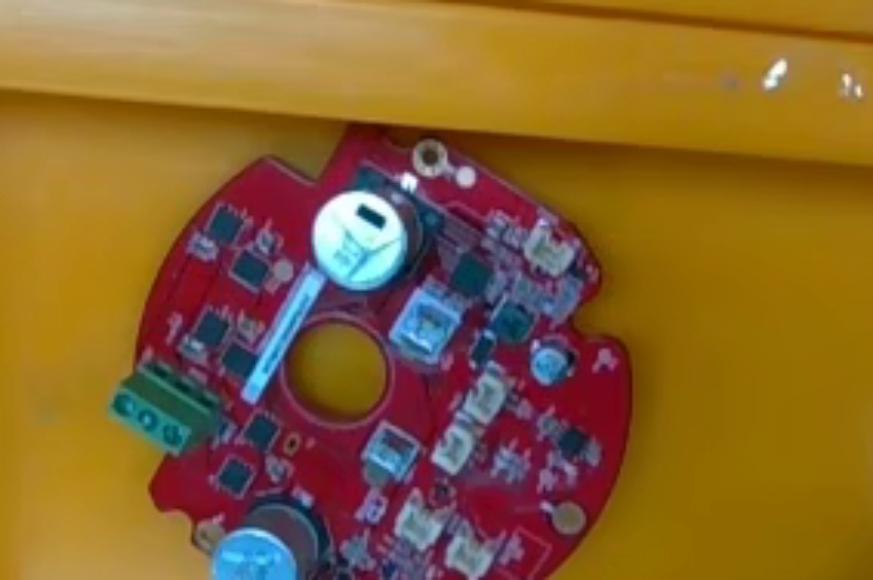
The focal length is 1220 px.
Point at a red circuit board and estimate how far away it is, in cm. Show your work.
Position in the image: (239, 273)
Endpoints: (175, 250), (595, 519)
Size in the image = √((595 − 175)² + (519 − 250)²) = 499 px
Real size ≈ 9.0 cm
Distance = focal length × real size ÷ size in the image = 1220 × 9.0 ÷ 499 = 22.0 cm
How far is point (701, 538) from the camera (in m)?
0.243
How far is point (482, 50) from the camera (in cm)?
14.9
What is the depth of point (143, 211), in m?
0.218
